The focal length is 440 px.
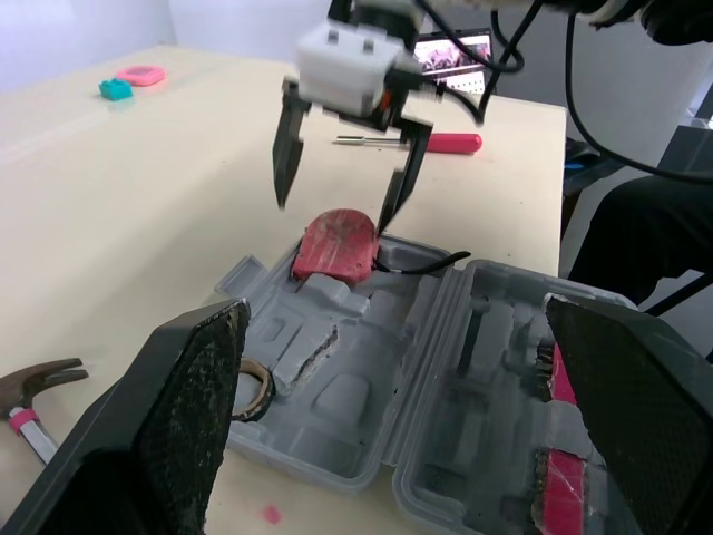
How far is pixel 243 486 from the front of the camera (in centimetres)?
21.5

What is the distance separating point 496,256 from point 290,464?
243mm

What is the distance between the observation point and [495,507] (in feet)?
0.662

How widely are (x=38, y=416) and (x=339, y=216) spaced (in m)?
0.228

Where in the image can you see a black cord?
[446, 262]

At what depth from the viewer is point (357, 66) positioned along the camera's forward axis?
194 mm

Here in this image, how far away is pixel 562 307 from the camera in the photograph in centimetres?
9.9

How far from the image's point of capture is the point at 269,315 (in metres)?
0.294

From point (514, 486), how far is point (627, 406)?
0.160 metres

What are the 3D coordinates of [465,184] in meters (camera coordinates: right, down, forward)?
(0.112, -0.090, 0.470)

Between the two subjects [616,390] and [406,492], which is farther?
[406,492]

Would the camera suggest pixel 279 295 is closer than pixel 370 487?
No

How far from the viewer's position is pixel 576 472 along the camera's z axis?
205mm

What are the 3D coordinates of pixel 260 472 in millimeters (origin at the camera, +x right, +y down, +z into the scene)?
(-50, 102, 220)

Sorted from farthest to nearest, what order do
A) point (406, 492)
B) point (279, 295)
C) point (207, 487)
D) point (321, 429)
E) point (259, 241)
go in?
point (259, 241) > point (279, 295) > point (321, 429) > point (406, 492) > point (207, 487)

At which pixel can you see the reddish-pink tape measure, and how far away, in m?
(333,242), 0.332 m

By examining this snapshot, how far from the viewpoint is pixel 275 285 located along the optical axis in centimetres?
31.5

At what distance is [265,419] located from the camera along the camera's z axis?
0.235 m

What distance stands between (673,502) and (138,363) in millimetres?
81
